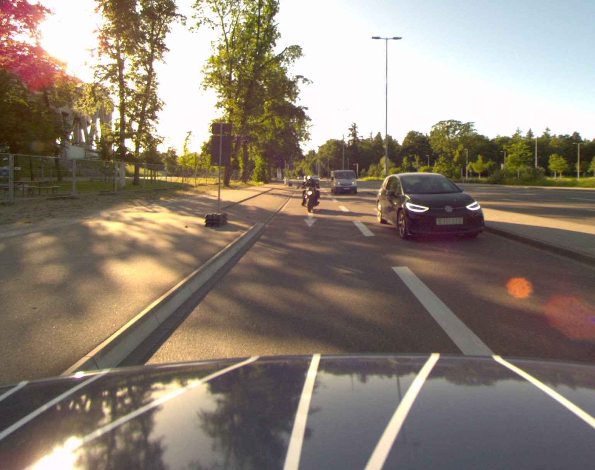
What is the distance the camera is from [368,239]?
29.8 ft

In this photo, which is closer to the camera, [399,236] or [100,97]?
[399,236]

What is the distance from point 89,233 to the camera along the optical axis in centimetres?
958

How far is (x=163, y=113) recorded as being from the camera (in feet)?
97.0

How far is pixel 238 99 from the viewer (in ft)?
122

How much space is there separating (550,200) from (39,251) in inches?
841

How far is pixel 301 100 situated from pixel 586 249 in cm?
4324

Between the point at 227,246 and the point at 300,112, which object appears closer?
the point at 227,246

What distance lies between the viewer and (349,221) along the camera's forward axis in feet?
40.6

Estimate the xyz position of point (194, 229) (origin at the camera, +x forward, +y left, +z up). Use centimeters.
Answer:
(1035, 290, 21)

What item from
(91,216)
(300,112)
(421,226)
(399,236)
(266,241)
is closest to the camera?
(421,226)

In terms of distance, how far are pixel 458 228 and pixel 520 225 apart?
3.29 m

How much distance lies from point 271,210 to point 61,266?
450 inches

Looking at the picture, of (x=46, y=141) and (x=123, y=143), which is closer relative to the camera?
(x=46, y=141)

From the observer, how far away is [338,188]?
2813cm

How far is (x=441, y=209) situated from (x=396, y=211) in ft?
3.69

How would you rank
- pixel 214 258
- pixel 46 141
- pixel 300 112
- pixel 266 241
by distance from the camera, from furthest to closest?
pixel 300 112, pixel 46 141, pixel 266 241, pixel 214 258

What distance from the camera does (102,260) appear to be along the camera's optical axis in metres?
6.71

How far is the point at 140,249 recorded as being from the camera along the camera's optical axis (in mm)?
7698

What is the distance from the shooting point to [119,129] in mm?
28476

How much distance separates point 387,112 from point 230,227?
19.9 m

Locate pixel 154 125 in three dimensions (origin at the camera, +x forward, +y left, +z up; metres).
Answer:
(33.44, 13.72, 10.58)

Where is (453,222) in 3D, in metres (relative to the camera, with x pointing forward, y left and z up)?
(7.50, -3.43, 0.28)
